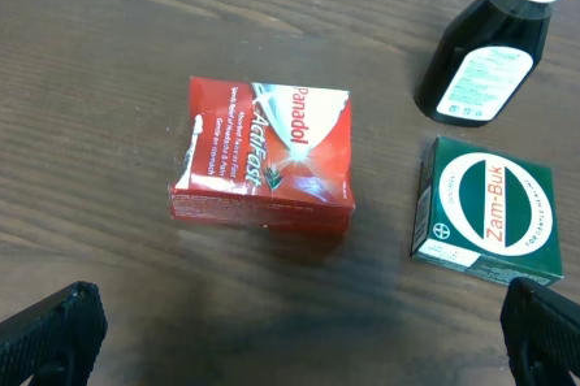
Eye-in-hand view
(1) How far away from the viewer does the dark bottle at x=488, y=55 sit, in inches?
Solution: 8.4
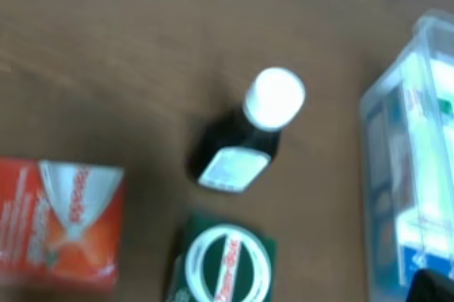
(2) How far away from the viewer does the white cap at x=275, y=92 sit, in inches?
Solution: 9.8
